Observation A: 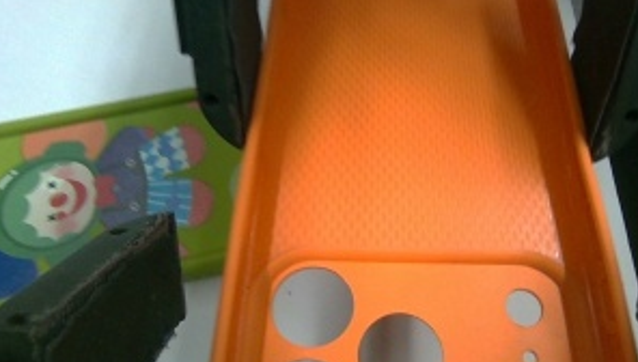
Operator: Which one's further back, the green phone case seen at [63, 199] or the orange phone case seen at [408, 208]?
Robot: green phone case
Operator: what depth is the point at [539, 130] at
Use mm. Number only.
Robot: 98
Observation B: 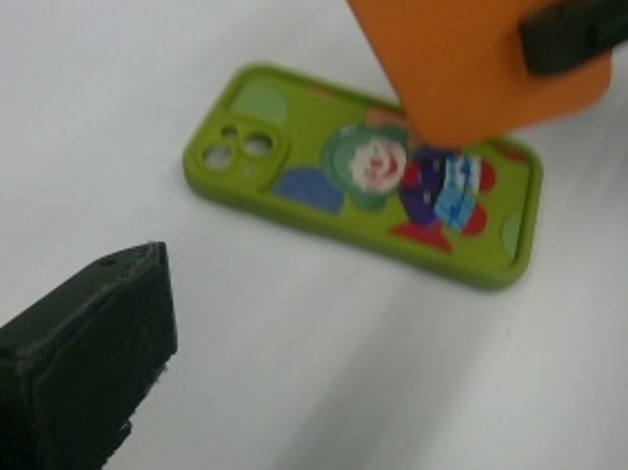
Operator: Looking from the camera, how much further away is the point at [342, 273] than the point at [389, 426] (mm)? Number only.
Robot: 28
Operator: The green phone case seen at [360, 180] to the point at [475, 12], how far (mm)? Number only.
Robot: 83
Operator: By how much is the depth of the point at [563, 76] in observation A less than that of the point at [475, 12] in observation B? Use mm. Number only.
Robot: 47
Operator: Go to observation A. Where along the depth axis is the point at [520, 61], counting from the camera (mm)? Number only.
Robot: 108
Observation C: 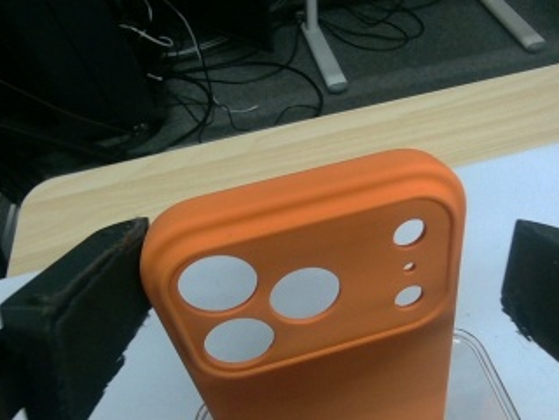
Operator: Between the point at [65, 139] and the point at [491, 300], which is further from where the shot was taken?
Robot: point at [65, 139]
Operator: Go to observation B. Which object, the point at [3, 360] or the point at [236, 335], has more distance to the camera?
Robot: point at [236, 335]
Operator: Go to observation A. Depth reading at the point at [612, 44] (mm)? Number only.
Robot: 81
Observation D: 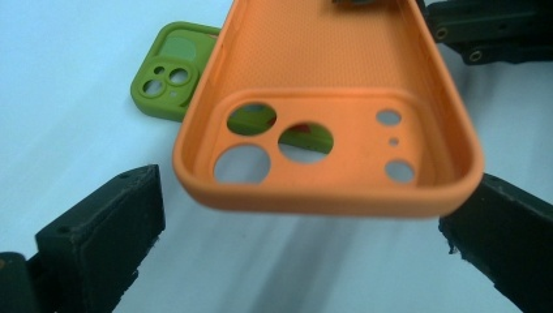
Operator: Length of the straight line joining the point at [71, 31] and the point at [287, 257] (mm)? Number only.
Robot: 232
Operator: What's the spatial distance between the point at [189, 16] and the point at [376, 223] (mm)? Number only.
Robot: 207
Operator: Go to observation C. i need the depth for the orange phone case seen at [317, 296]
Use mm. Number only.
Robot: 221
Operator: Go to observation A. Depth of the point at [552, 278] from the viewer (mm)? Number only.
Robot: 83
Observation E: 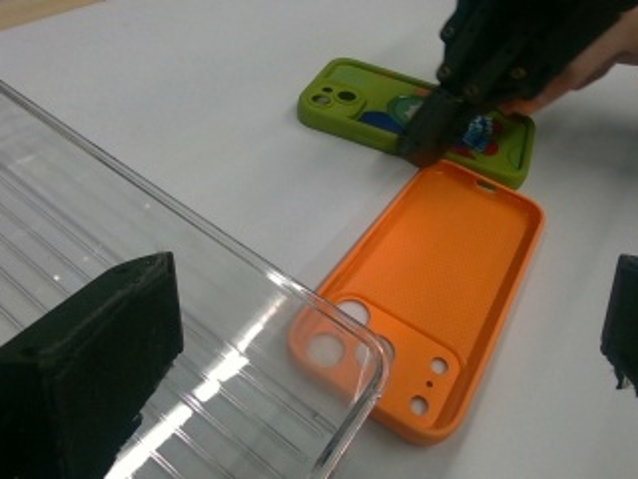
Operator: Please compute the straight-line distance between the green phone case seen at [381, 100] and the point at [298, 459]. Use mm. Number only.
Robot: 222
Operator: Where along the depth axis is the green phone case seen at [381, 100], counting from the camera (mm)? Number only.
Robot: 287
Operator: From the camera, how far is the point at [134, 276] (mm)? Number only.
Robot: 74
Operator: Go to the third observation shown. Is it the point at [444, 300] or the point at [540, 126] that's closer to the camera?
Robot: point at [444, 300]
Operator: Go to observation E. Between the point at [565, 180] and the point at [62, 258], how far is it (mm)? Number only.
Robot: 284
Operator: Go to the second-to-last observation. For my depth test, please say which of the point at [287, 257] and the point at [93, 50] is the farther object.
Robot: point at [93, 50]
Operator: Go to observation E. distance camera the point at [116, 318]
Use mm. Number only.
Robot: 66
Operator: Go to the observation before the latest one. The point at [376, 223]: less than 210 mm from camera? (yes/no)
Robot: yes
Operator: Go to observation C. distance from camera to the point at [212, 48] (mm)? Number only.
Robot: 1527
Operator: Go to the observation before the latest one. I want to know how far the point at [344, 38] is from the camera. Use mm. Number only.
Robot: 136
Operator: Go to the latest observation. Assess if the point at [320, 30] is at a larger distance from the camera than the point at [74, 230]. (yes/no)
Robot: yes
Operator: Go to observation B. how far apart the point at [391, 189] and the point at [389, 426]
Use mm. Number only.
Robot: 94
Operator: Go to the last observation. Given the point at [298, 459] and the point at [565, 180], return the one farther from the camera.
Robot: point at [565, 180]
